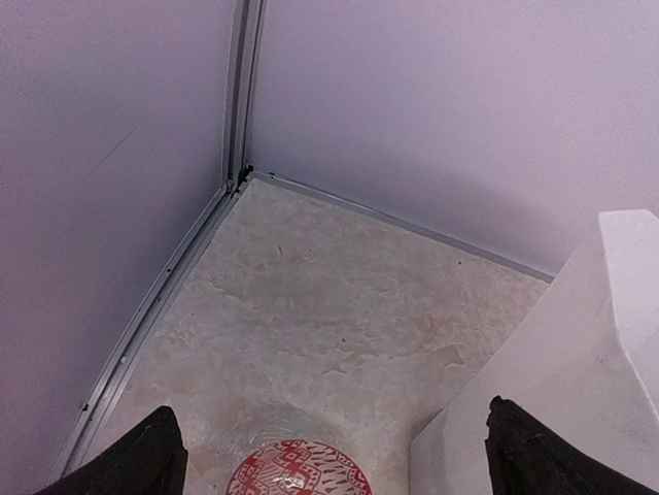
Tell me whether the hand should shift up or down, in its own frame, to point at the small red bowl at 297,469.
down
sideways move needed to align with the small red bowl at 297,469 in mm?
28 left
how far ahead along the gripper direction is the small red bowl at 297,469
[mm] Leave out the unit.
94
